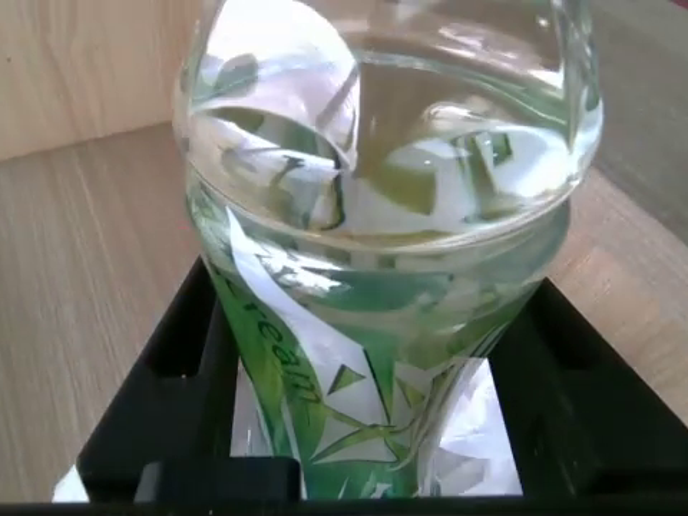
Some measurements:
Q1. Which of point (126, 156) and point (36, 49) is at the front, depth-wise?
A1. Point (36, 49)

Q2. I'd like the distance from the camera to point (139, 113). Report lengths in millimeters.
A2. ~554 mm

Q3. Point (139, 113) and point (126, 156): distance in millimeters?
A3. ~62 mm

